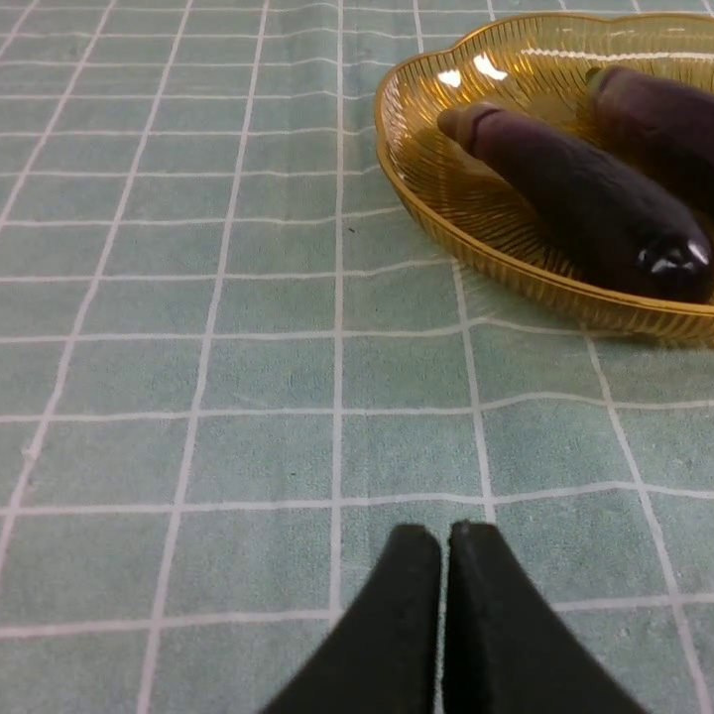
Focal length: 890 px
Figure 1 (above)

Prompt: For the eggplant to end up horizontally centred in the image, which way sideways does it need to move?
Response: left

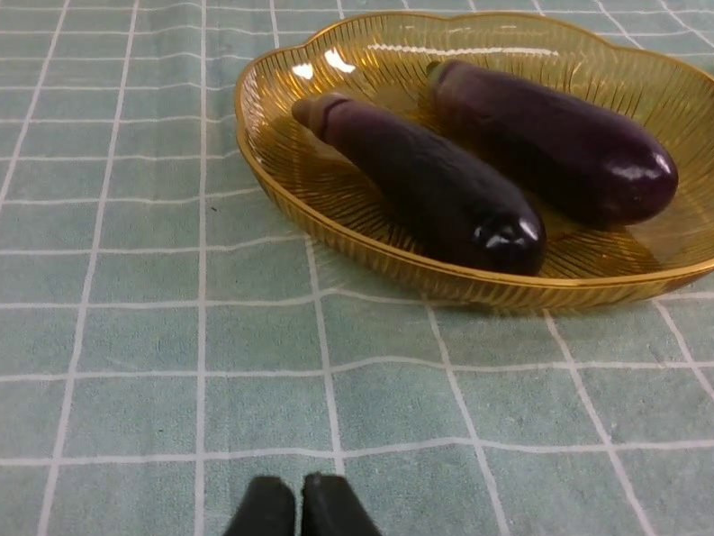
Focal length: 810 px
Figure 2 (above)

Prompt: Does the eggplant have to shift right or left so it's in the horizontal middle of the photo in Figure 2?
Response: left

